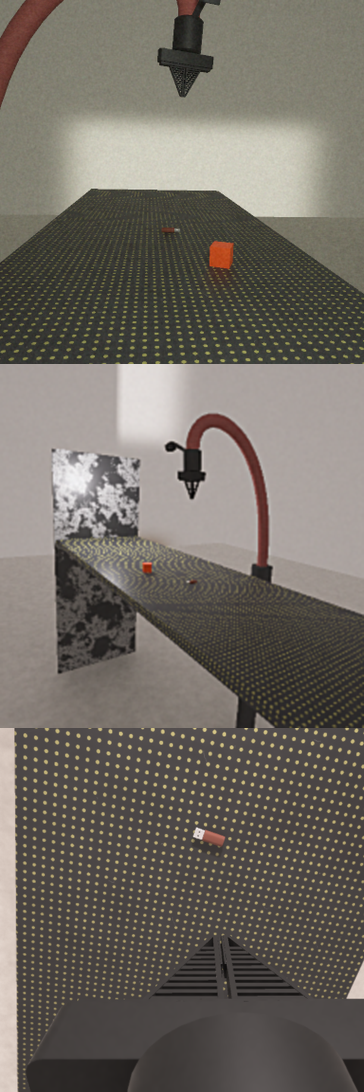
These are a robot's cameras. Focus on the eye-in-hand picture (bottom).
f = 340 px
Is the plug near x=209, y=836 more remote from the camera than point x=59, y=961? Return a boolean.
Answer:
False
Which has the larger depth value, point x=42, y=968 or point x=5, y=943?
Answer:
Point x=5, y=943
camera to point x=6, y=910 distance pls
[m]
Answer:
1.458 meters
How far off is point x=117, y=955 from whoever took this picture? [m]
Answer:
0.518 meters
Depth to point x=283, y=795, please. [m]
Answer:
0.426 meters
